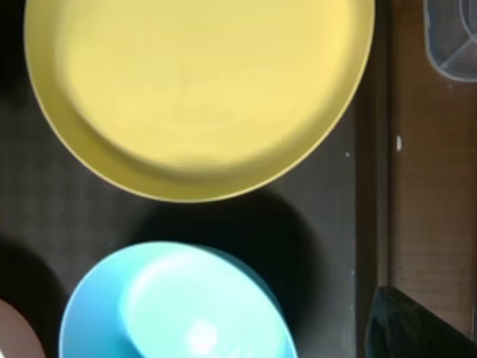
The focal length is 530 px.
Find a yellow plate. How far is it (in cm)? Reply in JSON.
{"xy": [200, 17], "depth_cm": 28.1}
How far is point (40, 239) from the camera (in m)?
0.321
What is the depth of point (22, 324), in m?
0.312
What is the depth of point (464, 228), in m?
0.244
